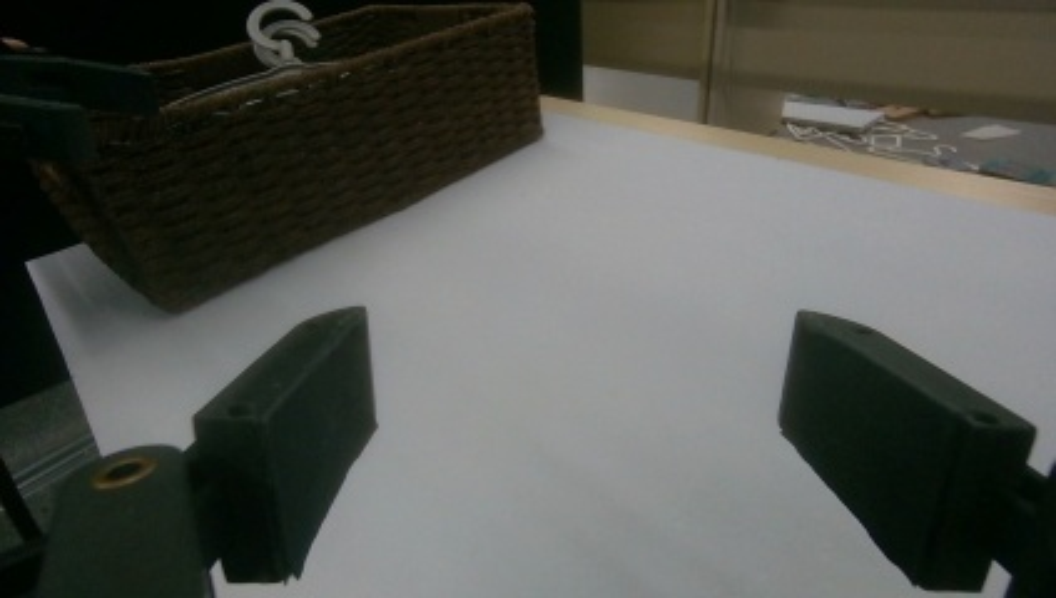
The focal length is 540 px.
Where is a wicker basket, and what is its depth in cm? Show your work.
Location: (230, 180)
Opposite edges: (277, 77), (348, 231)
Apparent span = √((348 - 277)² + (231 - 77)²) = 170 px
Actual span ≈ 11.8 cm
Distance from the camera = focal length · actual span / apparent span = 540 · 11.8 / 170 = 37.5 cm
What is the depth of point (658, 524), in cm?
20.8
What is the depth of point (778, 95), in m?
2.086
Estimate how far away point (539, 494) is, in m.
0.224
